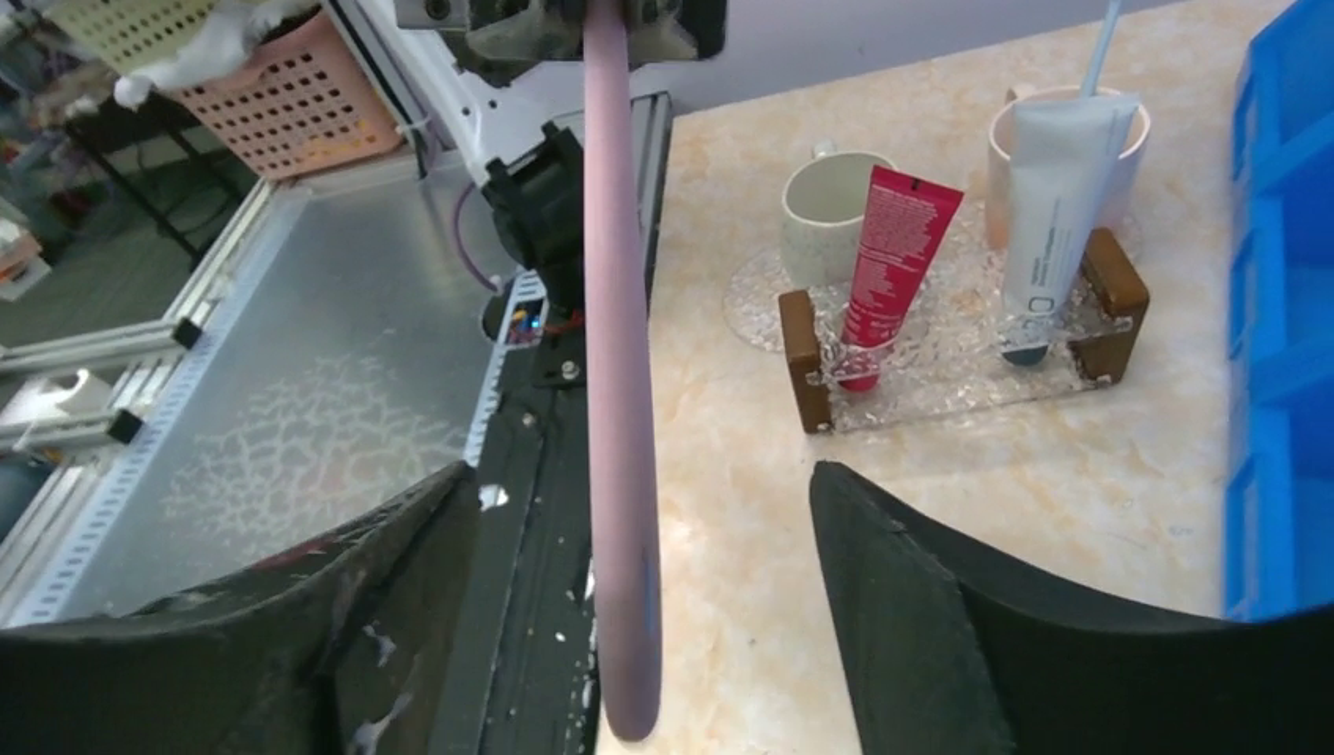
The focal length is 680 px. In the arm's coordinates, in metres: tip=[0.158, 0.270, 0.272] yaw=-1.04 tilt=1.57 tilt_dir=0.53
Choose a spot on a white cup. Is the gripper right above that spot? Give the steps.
White cup: at (826, 187)
Spot straight below the gripper: (792, 742)
Error right in the picture ≈ 0.075 m
Error up in the picture ≈ 0.333 m
Picture right, in the arm's axes = (cos(yaw), sin(yaw)) = (cos(-1.04), sin(-1.04)) = (0.506, -0.862)
Picture up, in the arm's axes = (-sin(yaw), cos(yaw)) = (0.862, 0.506)
Move = error right · picture right + error up · picture up = 0.075 · (0.506, -0.862) + 0.333 · (0.862, 0.506) = (0.325, 0.104) m
Goal = tip + move = (0.158, 0.270) + (0.325, 0.104) = (0.483, 0.374) m
Distance to move = √(0.325² + 0.104²) = 0.341 m
Lined up (within 0.02 m)? 0.341 ≥ 0.02, so no
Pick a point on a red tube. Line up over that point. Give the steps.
Red tube: at (910, 203)
Spot straight below the gripper: (792, 742)
Error right in the picture ≈ 0.102 m
Error up in the picture ≈ 0.204 m
Picture right, in the arm's axes = (cos(yaw), sin(yaw)) = (cos(-1.04), sin(-1.04)) = (0.506, -0.862)
Picture up, in the arm's axes = (-sin(yaw), cos(yaw)) = (0.862, 0.506)
Move = error right · picture right + error up · picture up = 0.102 · (0.506, -0.862) + 0.204 · (0.862, 0.506) = (0.227, 0.015) m
Goal = tip + move = (0.158, 0.270) + (0.227, 0.015) = (0.385, 0.285) m
Distance to move = √(0.227² + 0.015²) = 0.227 m
Lined up already (within 0.02 m)? 0.227 ≥ 0.02, so no
